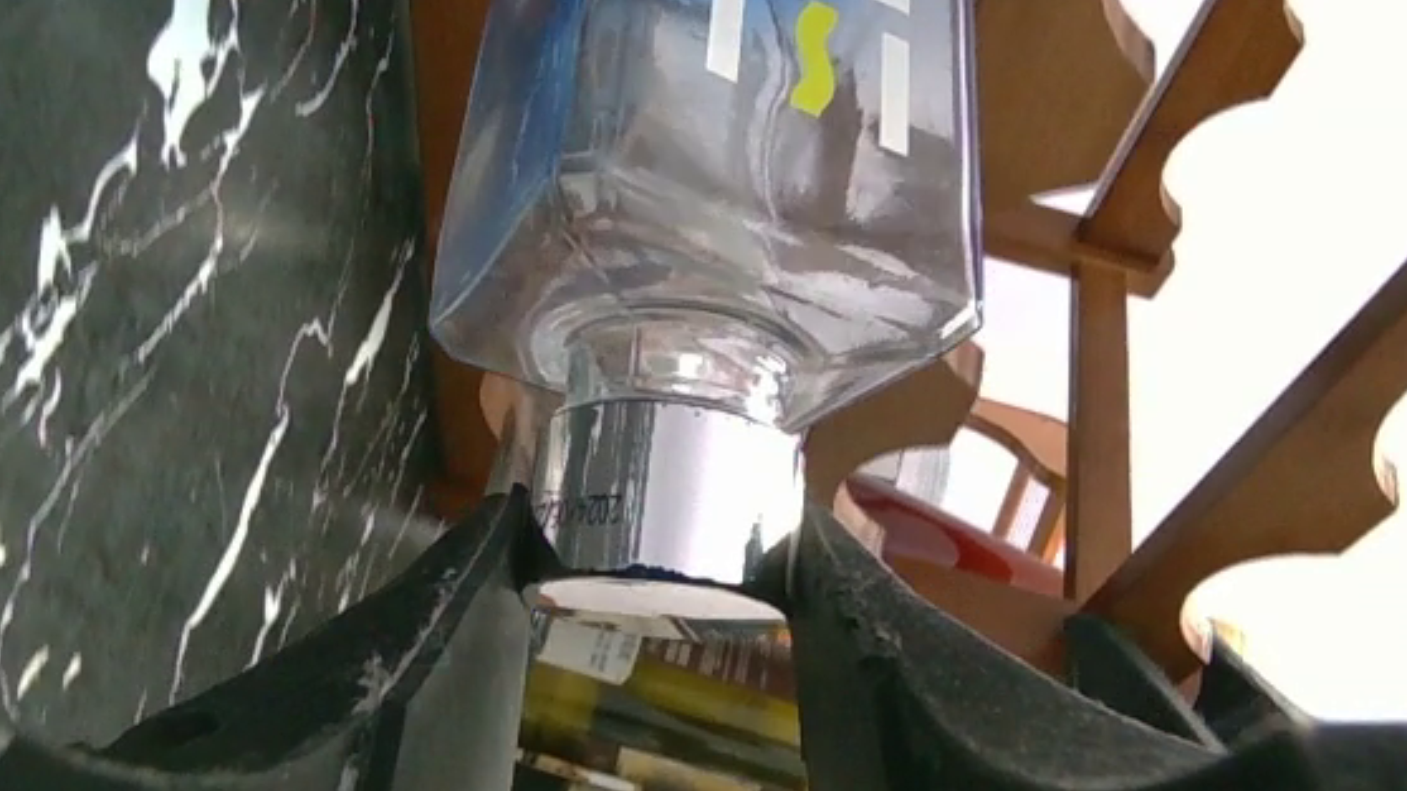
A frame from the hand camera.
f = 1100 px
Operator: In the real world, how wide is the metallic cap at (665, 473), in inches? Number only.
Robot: 1.2
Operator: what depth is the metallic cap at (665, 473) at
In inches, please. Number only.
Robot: 5.0
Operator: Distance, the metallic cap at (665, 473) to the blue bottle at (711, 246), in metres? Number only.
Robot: 0.027
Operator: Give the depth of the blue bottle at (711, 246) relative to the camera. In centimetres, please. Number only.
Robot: 13.0
